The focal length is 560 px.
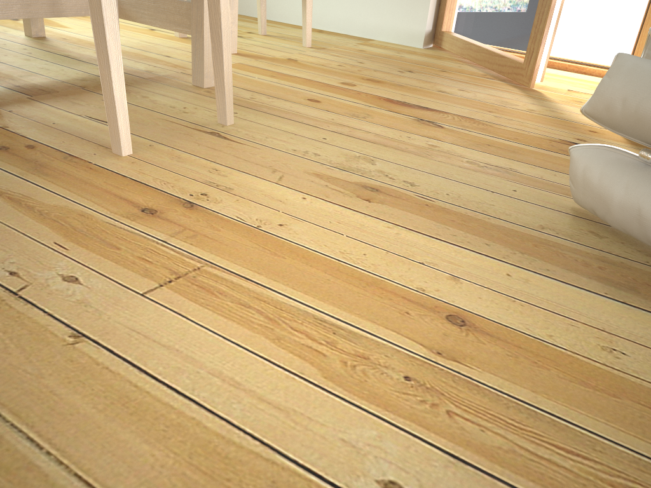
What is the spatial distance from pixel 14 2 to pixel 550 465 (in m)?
1.79

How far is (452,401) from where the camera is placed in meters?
0.60

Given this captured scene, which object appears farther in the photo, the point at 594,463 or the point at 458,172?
the point at 458,172

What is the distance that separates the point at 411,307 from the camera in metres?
0.75

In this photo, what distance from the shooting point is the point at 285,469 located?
1.65ft

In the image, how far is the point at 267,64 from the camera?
211 cm

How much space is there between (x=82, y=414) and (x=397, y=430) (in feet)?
1.00

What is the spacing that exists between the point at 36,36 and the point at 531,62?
6.14 feet

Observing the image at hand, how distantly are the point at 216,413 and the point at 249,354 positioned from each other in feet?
0.31

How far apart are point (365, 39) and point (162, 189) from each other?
7.11 ft

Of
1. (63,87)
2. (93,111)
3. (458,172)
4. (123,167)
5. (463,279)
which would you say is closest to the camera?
(463,279)

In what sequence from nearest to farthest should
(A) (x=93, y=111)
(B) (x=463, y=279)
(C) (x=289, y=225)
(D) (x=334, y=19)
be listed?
(B) (x=463, y=279) < (C) (x=289, y=225) < (A) (x=93, y=111) < (D) (x=334, y=19)

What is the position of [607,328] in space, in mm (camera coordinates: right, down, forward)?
(377, 135, 754)

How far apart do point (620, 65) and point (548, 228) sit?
30cm

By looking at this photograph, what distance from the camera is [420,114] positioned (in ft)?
5.46

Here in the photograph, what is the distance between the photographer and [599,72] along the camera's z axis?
2.56 m

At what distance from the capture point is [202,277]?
30.3 inches

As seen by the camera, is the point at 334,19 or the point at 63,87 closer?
the point at 63,87

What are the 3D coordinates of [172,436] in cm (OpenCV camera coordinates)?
(-14, 20, 53)

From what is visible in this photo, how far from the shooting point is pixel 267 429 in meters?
0.54

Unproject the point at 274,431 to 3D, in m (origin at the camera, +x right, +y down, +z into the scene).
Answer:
(-0.05, 0.20, 0.54)

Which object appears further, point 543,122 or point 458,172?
point 543,122

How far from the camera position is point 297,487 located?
19.3 inches
